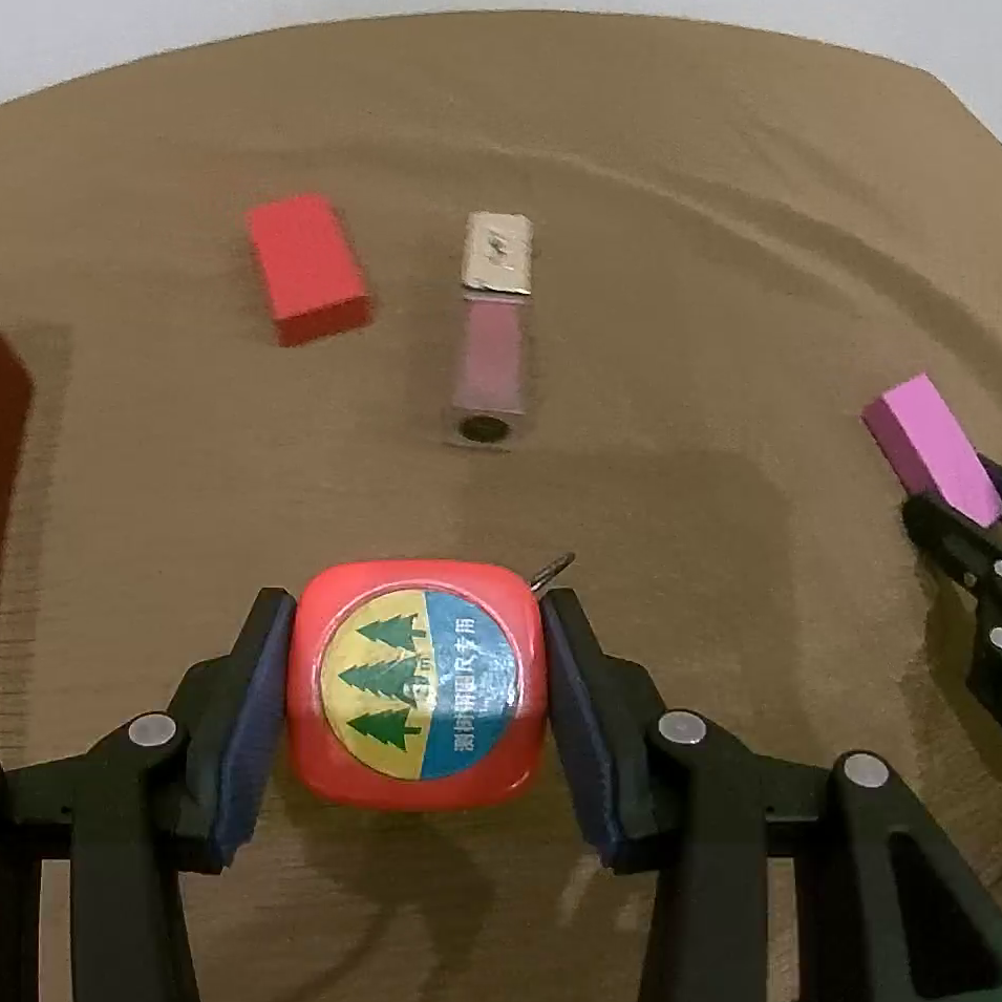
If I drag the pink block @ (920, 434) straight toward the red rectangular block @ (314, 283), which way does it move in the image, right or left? left
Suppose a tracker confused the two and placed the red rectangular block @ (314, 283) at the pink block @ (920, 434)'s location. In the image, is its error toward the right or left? right
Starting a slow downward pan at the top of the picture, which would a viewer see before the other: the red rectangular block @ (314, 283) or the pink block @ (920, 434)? the red rectangular block
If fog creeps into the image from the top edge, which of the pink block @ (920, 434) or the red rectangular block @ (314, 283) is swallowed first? the red rectangular block
